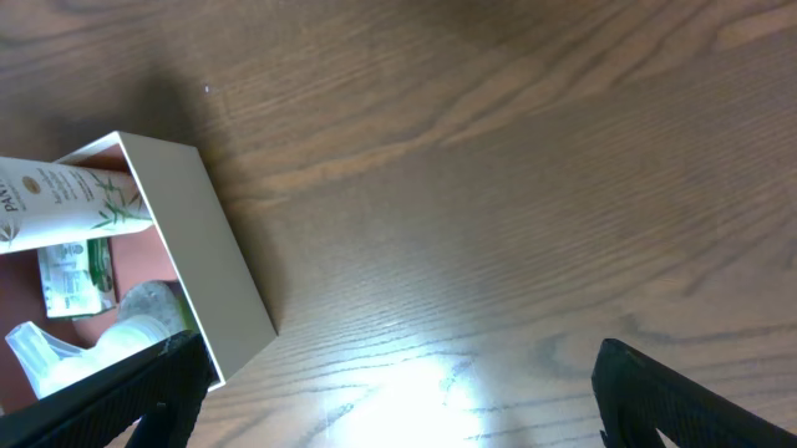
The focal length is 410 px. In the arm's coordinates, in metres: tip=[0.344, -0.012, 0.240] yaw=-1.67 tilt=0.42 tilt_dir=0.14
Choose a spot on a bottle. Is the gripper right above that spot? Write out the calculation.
Bottle: pixel (67, 204)
Going straight down, the gripper lands at: (427, 257)
Offset right in the picture ≈ -0.225 m
Offset up in the picture ≈ 0.042 m
Picture right, in the arm's axes = (cos(yaw), sin(yaw)) = (cos(-1.67), sin(-1.67)) = (-0.099, -0.995)
Picture up, in the arm's axes = (-sin(yaw), cos(yaw)) = (0.995, -0.099)
Move = offset right × picture right + offset up × picture up = -0.225 × (-0.099, -0.995) + 0.042 × (0.995, -0.099) = (0.064, 0.220) m
Target = tip + move = (0.344, -0.012) + (0.064, 0.220) = (0.408, 0.208) m
Length of the move = √(0.064² + 0.220²) = 0.229 m
Lined up (within 0.02 m)? 0.229 ≥ 0.02, so no
